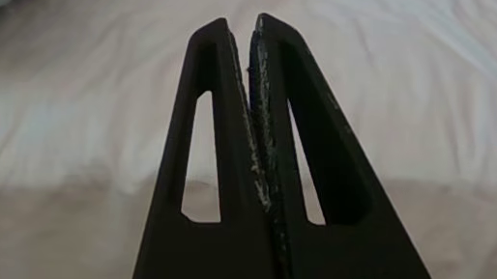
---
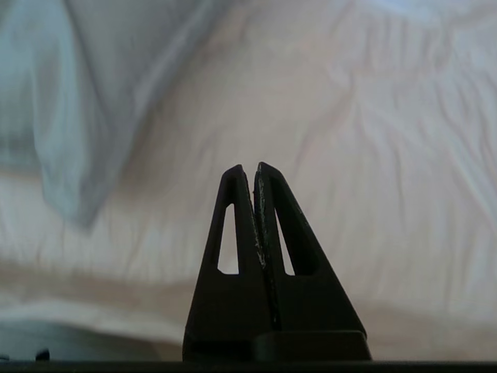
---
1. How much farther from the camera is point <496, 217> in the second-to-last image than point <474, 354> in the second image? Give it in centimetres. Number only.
7.9
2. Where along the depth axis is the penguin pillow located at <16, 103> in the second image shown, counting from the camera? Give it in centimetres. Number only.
25.2
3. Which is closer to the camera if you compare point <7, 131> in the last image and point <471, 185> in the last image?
point <7, 131> in the last image
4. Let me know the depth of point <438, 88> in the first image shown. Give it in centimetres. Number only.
48.5
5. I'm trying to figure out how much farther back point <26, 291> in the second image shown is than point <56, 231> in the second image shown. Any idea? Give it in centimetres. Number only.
15.6
